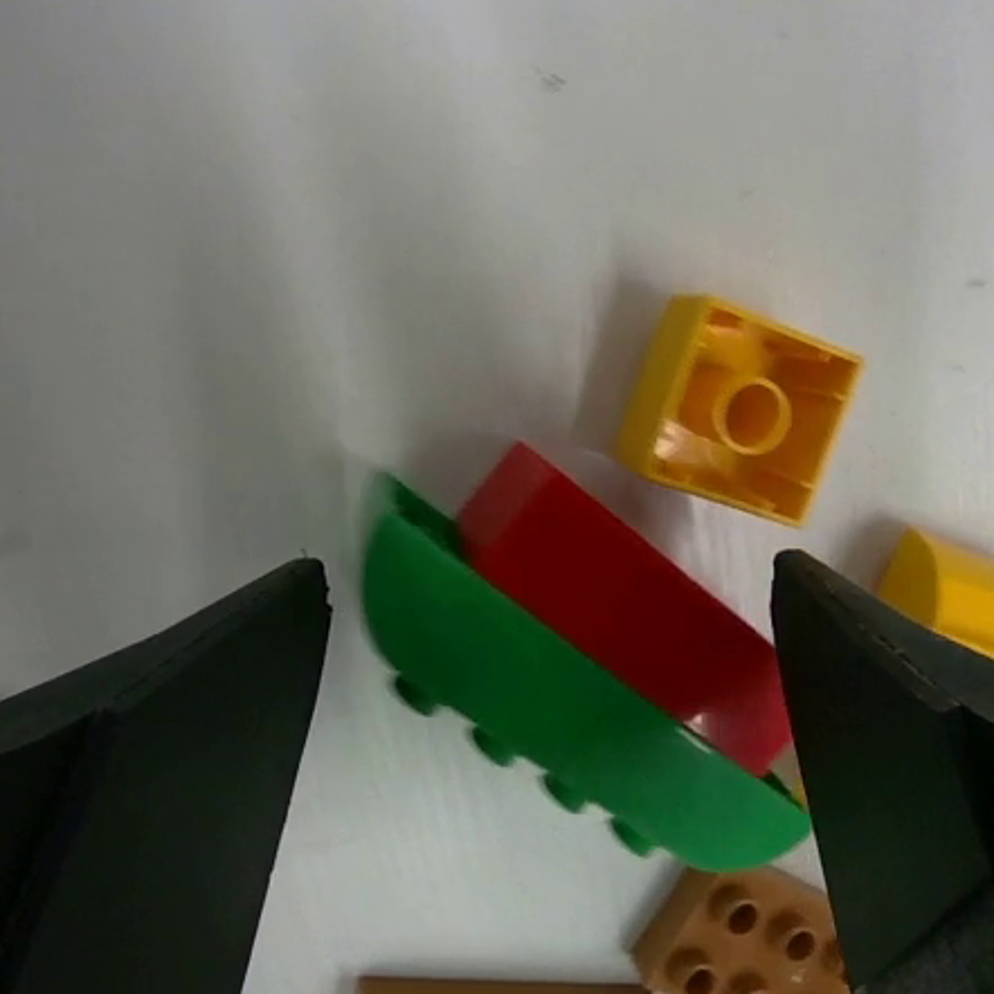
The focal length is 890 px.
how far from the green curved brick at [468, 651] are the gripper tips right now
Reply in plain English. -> Measured from the fingertips, the green curved brick is 2.2 cm away.
